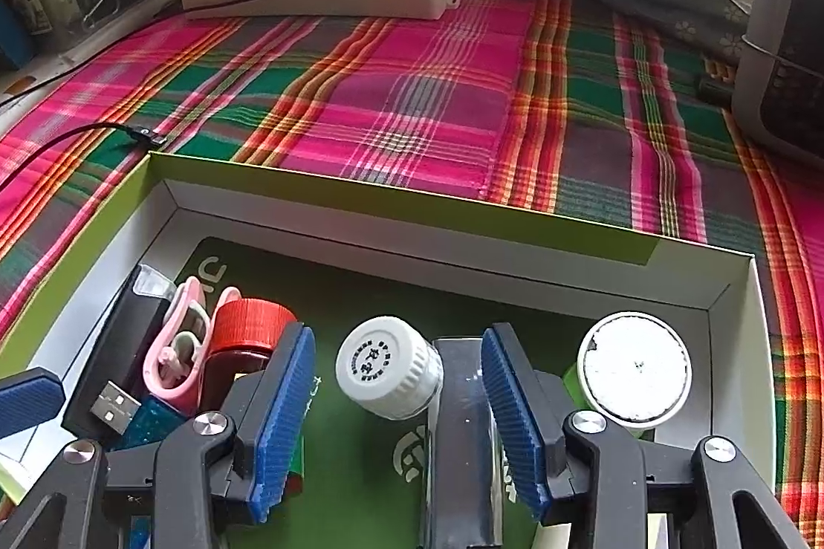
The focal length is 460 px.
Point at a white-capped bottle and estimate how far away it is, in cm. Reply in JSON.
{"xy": [390, 369], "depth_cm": 11.9}
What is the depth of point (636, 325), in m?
0.111
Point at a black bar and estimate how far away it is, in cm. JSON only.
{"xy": [464, 466], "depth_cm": 11.2}
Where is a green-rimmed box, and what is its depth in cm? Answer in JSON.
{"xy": [397, 206], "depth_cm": 15.5}
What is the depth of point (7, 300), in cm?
17.3
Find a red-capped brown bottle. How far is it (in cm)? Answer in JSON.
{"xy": [249, 339], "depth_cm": 12.3}
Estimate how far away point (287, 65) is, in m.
0.289
